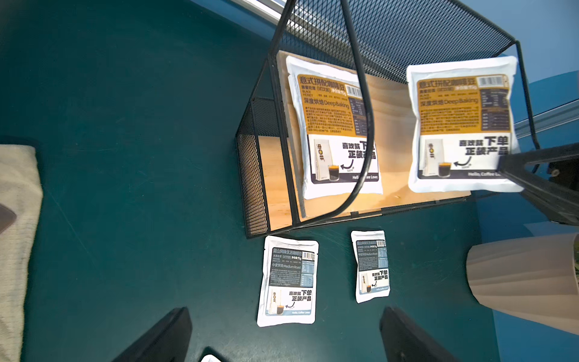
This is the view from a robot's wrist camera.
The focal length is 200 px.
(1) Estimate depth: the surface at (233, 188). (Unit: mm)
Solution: The camera is 311 millimetres from the surface at (233, 188).
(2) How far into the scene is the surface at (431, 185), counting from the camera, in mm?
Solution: Around 192 millimetres.
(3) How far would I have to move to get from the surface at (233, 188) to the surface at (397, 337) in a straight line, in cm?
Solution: They're about 27.1 centimetres apart.
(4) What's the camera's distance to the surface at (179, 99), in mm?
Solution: Somewhere near 300 millimetres.
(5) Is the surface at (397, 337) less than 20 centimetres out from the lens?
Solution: yep
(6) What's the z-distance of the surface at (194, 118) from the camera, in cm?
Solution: I'd estimate 30.5 centimetres.
